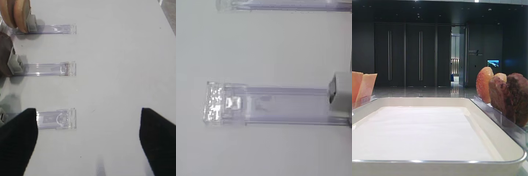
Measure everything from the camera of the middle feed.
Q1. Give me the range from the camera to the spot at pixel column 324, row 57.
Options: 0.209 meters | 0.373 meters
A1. 0.373 meters

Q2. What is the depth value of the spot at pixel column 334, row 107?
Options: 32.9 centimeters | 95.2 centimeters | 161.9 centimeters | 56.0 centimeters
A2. 32.9 centimeters

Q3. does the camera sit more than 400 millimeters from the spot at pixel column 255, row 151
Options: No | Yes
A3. No

